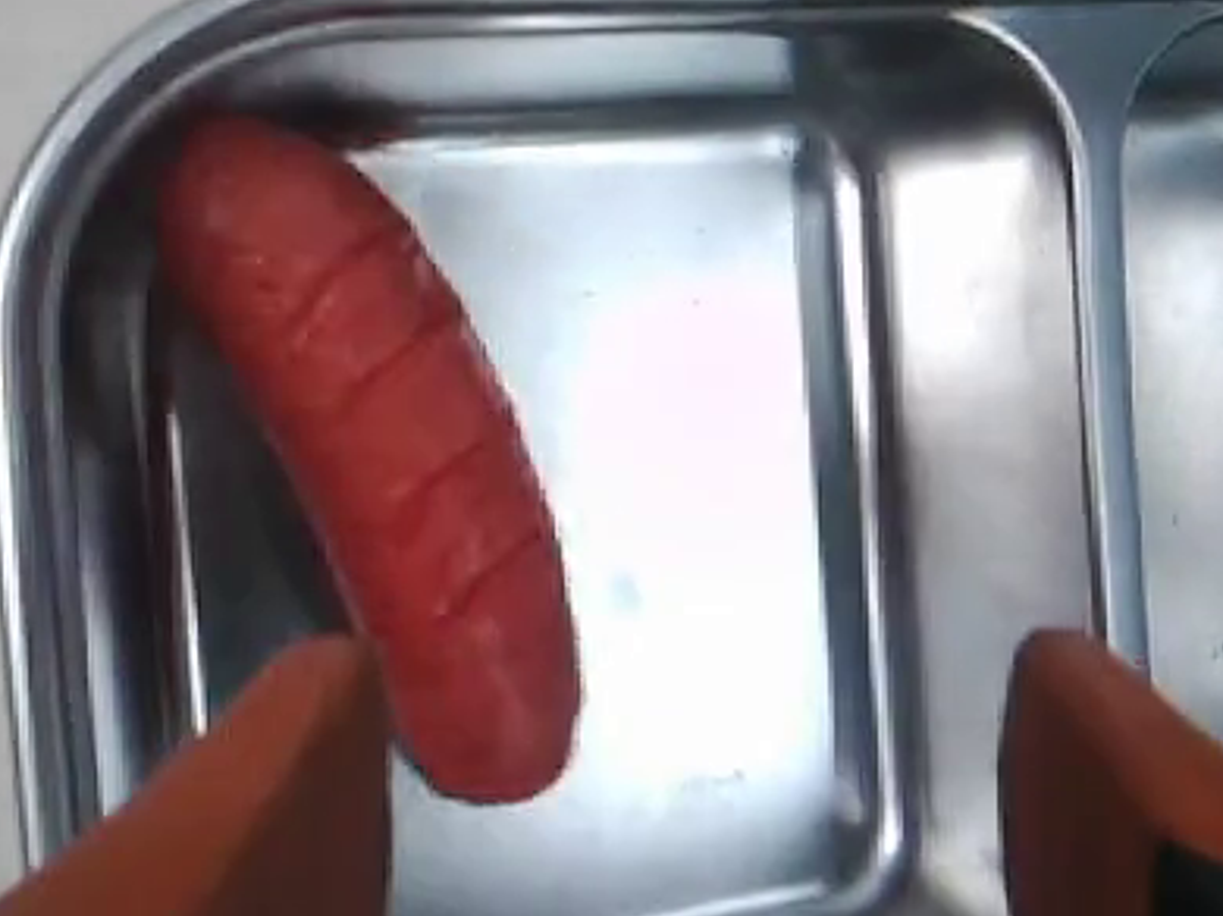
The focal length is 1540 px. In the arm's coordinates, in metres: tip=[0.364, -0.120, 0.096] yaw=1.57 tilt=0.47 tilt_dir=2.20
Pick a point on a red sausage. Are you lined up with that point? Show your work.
Red sausage: at (318, 290)
Spot straight below the gripper: (485, 575)
Offset right in the picture ≈ -0.016 m
Offset up in the picture ≈ 0.032 m
Picture right, in the arm's axes = (cos(yaw), sin(yaw)) = (cos(1.57), sin(1.57)) = (0.001, 1.000)
Picture up, in the arm's axes = (-sin(yaw), cos(yaw)) = (-1.000, 0.001)
Move = offset right × picture right + offset up × picture up = -0.016 × (0.001, 1.000) + 0.032 × (-1.000, 0.001) = (-0.032, -0.016) m
Goal = tip + move = (0.364, -0.120) + (-0.032, -0.016) = (0.332, -0.136) m
Distance to move = √((-0.032)² + (-0.016)²) = 0.036 m
Lined up (within 0.02 m)? 0.036 ≥ 0.02, so no
